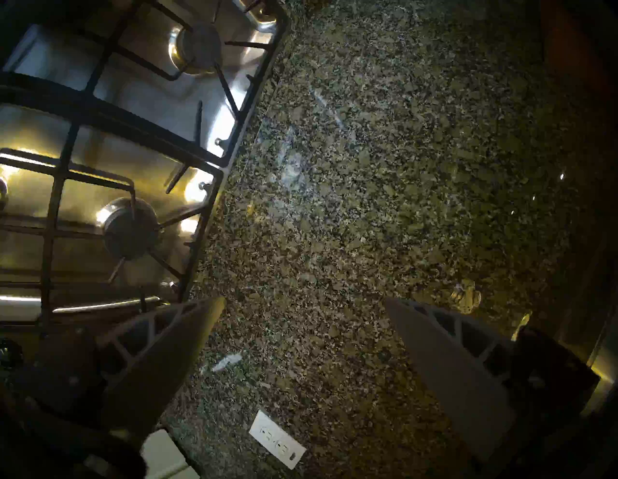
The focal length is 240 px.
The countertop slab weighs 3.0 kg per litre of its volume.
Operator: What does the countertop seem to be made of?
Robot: It seems to be made of speckled granite.
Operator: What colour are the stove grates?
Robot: Black
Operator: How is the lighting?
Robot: Dim, with bright reflections on the stove
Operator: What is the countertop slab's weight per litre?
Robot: 3.0 kg
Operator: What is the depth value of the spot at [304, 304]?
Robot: The depth is 0.386 m.
